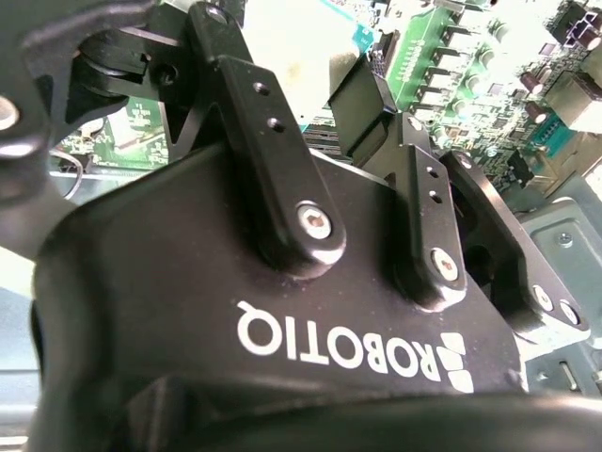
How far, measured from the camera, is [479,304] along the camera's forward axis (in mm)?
95

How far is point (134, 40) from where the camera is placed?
0.111 metres

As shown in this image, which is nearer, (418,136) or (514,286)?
(514,286)

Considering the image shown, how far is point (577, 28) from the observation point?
0.566ft

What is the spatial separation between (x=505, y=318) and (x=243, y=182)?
8.2 cm

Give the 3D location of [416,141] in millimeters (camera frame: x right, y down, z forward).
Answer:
(41, -29, 129)

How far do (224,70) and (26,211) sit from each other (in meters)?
0.056

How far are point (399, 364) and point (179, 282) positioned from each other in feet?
0.144

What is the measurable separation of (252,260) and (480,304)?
0.062 m

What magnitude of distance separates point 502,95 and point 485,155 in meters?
0.045

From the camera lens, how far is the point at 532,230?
8.53 inches

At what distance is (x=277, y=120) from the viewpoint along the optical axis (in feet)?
0.292

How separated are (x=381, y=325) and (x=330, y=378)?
1.8 cm

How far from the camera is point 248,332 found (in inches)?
2.38

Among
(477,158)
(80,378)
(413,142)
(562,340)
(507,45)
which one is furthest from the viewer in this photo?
(477,158)

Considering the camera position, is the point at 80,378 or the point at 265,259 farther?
the point at 265,259

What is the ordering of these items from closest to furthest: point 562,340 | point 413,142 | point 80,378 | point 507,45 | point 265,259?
point 80,378
point 265,259
point 562,340
point 413,142
point 507,45

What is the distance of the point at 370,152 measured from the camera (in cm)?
14.2

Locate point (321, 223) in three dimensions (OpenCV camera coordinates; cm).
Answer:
(0.4, 0.0, 7.4)

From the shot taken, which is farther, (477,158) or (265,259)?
(477,158)

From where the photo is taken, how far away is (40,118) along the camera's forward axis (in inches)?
2.64

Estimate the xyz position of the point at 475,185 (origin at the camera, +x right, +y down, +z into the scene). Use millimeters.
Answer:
(61, -14, 129)

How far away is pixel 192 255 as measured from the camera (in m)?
0.064
